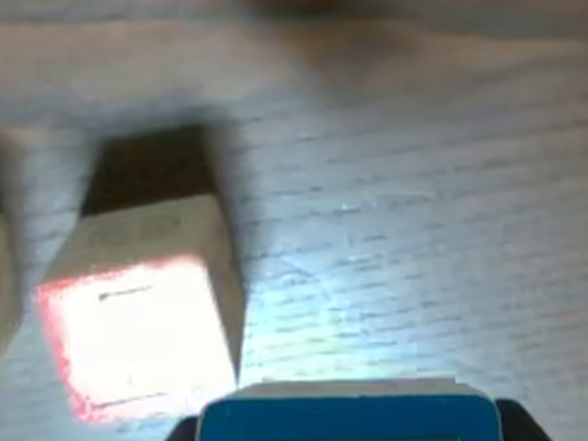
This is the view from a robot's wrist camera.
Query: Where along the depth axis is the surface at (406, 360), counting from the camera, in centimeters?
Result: 18 cm
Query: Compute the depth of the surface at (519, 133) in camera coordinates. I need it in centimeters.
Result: 16 cm
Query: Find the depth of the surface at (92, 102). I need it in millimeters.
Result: 154 mm
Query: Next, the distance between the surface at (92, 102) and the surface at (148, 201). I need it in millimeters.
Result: 23 mm
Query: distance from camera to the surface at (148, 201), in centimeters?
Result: 16 cm
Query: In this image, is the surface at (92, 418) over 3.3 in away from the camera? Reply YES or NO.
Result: YES
